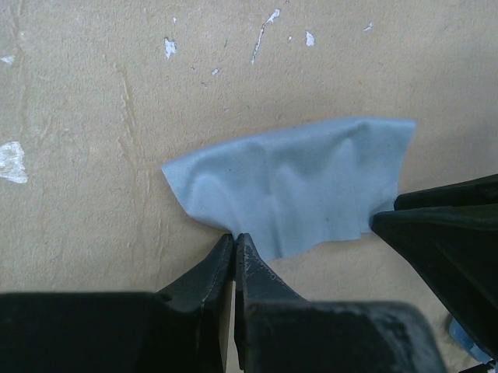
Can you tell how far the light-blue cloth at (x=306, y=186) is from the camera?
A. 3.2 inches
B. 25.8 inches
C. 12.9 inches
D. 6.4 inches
D. 6.4 inches
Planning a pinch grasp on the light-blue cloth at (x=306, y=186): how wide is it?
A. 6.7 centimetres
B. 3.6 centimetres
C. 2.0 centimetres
A. 6.7 centimetres
